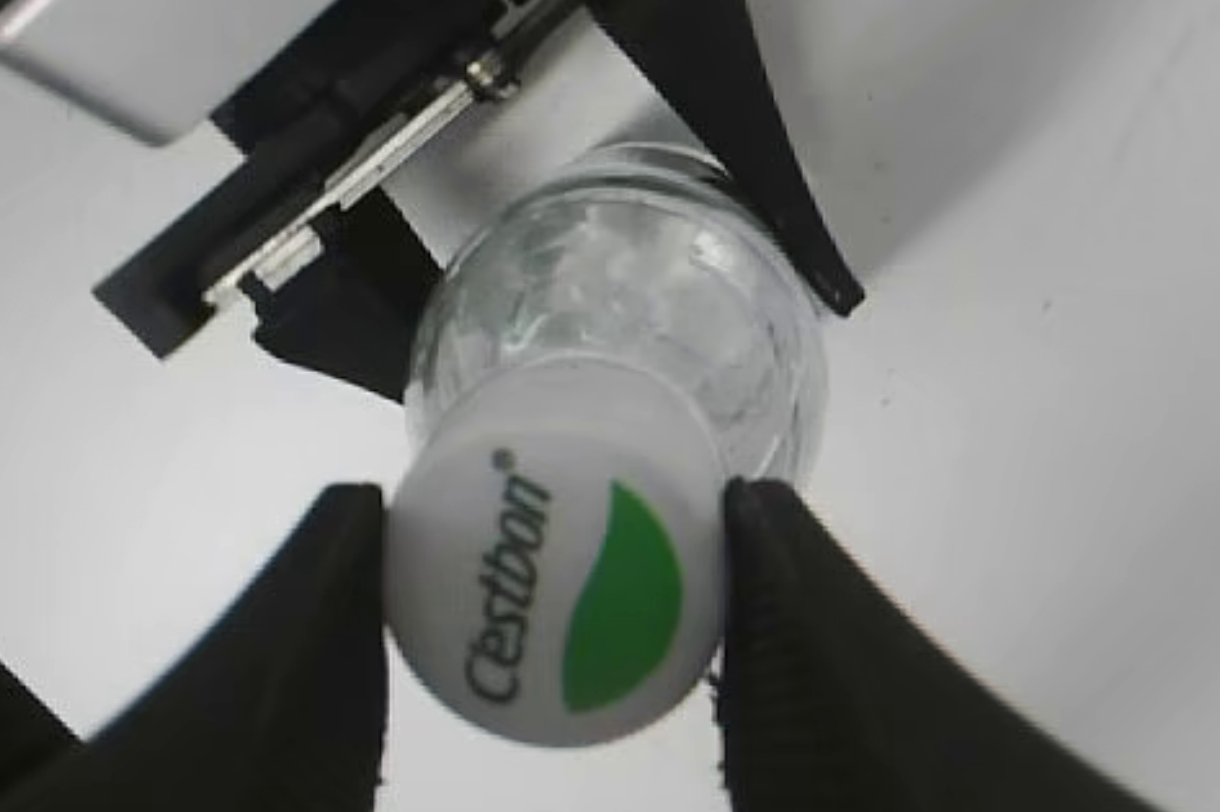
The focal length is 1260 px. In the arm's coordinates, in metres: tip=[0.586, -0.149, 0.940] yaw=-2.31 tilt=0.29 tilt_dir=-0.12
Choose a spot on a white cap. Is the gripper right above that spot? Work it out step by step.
White cap: at (553, 586)
Spot straight below the gripper: (559, 586)
Error right in the picture ≈ 0.002 m
Error up in the picture ≈ 0.008 m
Picture right, in the arm's axes = (cos(yaw), sin(yaw)) = (cos(-2.31), sin(-2.31)) = (-0.674, -0.739)
Picture up, in the arm's axes = (-sin(yaw), cos(yaw)) = (0.739, -0.674)
Move = error right · picture right + error up · picture up = 0.002 · (-0.674, -0.739) + 0.008 · (0.739, -0.674) = (0.005, -0.007) m
Goal = tip + move = (0.586, -0.149) + (0.005, -0.007) = (0.591, -0.156) m
Length of the move = √(0.005² + (-0.007)²) = 0.009 m
Lined up (within 0.02 m)? 0.009 < 0.02, so yes
